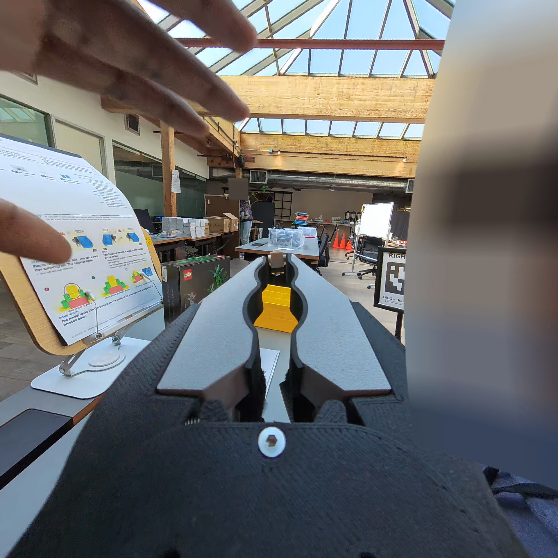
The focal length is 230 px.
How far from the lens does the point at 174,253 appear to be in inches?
142.00

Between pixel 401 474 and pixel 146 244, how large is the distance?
72.7 centimetres

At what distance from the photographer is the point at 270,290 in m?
1.00

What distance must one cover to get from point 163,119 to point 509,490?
535 mm

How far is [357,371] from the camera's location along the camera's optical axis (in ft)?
0.23

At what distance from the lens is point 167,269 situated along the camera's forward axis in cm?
54.5

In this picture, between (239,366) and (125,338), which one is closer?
(239,366)

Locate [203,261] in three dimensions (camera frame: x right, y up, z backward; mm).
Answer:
(-195, 44, -602)

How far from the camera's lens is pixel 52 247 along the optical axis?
0.10 m

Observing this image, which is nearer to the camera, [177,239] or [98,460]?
[98,460]

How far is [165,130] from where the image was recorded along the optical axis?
439.5cm

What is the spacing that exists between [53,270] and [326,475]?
1.828ft

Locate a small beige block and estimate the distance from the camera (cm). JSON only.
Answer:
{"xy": [278, 258], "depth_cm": 13.4}

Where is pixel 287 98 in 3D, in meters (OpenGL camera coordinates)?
(0.144, 3.132, -4.060)

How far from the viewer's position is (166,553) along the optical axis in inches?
1.47

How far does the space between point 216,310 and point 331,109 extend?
499.6 centimetres

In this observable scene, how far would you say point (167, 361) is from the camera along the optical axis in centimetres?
7.2
